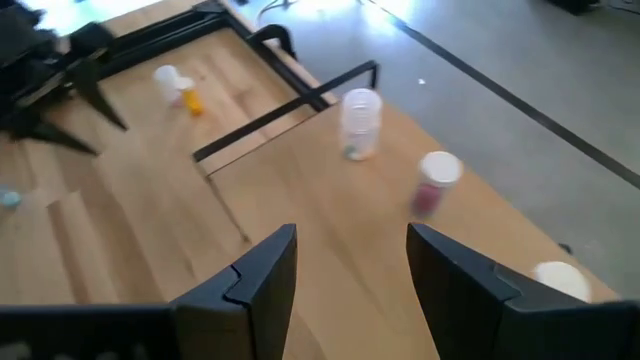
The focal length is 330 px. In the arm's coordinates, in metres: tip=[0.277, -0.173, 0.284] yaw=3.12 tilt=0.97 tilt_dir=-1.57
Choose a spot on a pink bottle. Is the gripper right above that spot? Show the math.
Pink bottle: at (436, 181)
Spot straight below the gripper: (347, 323)
Error right in the image ≈ 0.061 m
Error up in the image ≈ 0.080 m
Image right, in the arm's axes = (cos(yaw), sin(yaw)) = (cos(3.12), sin(3.12)) = (-1.000, 0.022)
Image up, in the arm's axes = (-sin(yaw), cos(yaw)) = (-0.022, -1.000)
Move = error right × image right + error up × image up = 0.061 × (-1.000, 0.022) + 0.080 × (-0.022, -1.000) = (-0.063, -0.079) m
Target = tip + move = (0.277, -0.173) + (-0.063, -0.079) = (0.214, -0.252) m
Distance to move = √((-0.063)² + (-0.079)²) = 0.101 m
Lined up (within 0.02 m)? 0.101 ≥ 0.02, so no
